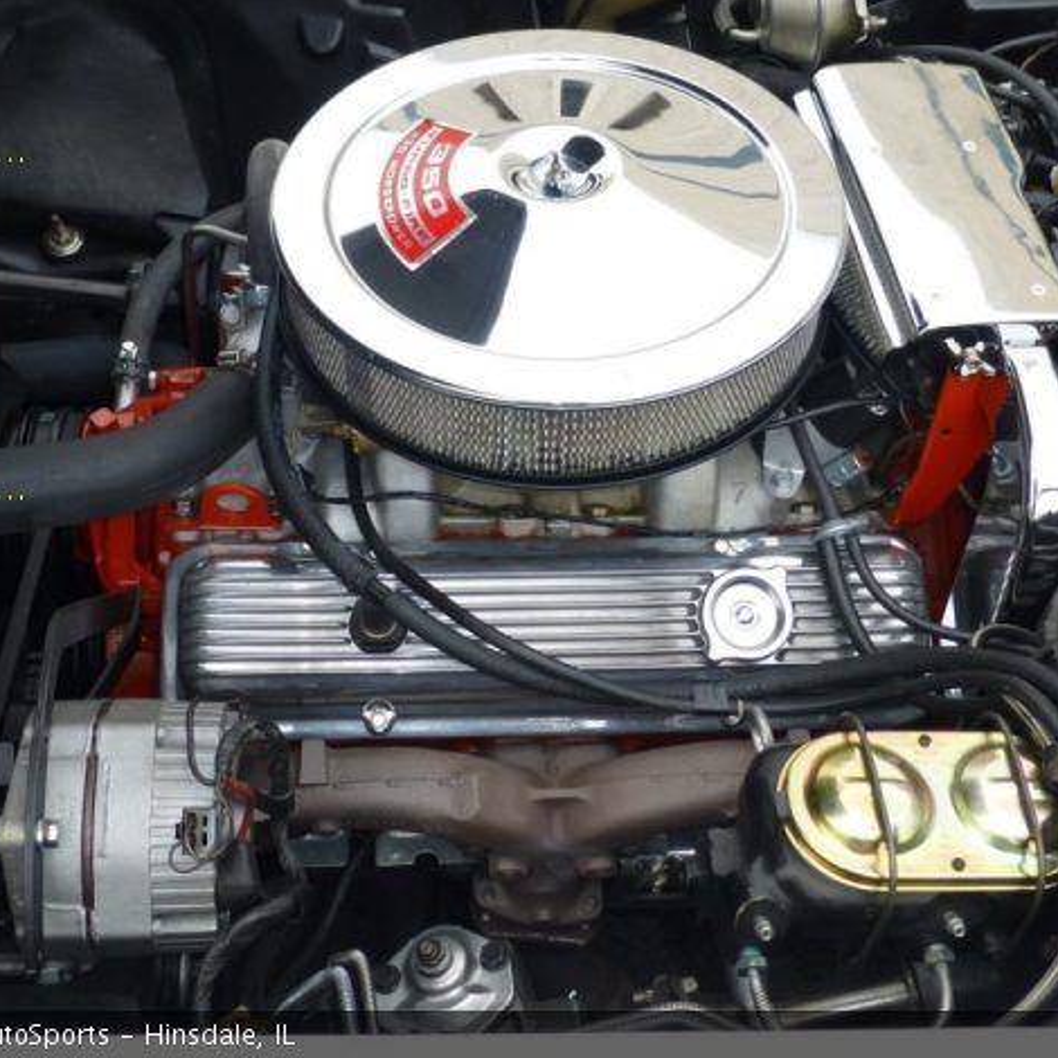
depth to the alternator ... 1.5 metres.
